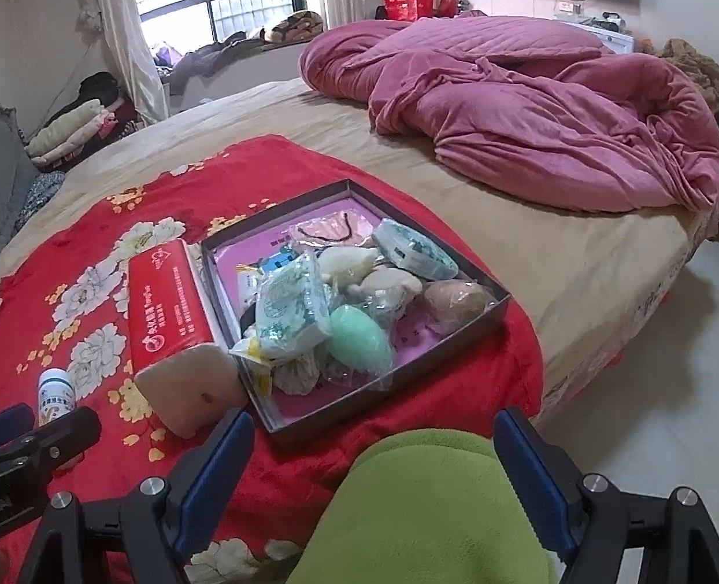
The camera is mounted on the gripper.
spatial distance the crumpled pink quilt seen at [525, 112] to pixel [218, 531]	62.2 centimeters.
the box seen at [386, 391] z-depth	25.3 centimeters.
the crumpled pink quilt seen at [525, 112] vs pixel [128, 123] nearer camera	The crumpled pink quilt seen at [525, 112].
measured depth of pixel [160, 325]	24.2 centimeters.
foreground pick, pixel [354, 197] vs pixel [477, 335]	Pixel [477, 335].
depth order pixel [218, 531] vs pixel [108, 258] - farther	Pixel [108, 258].
